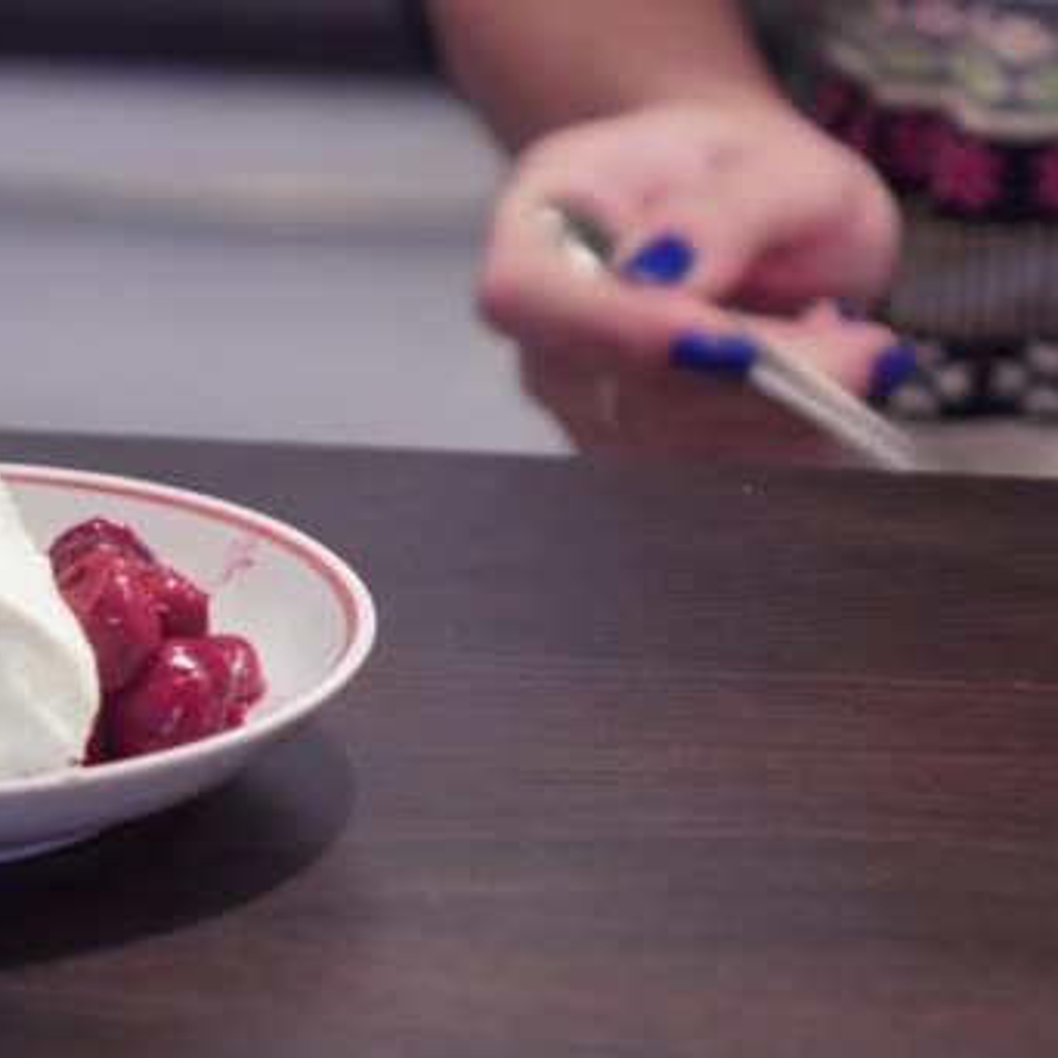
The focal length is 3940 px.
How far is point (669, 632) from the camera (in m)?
0.77
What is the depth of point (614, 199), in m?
1.02
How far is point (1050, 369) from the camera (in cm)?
108.1
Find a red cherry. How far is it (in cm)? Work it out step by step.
Pixel: (184, 697)
Edge pixels: (103, 744), (255, 657)
Apparent size = √((255 − 103)² + (744 − 657)²) = 175 px
True size ≈ 3.0 cm
Depth = focal length × true size ÷ apparent size = 3940 × 3.0 ÷ 175 = 67.5 cm
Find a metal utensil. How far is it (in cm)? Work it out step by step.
Pixel: (768, 363)
Edge pixels: (549, 208), (926, 468)
Apparent size = √((926 − 549)² + (468 − 208)²) = 458 px
True size ≈ 10.7 cm
Depth = focal length × true size ÷ apparent size = 3940 × 10.7 ÷ 458 = 92.0 cm
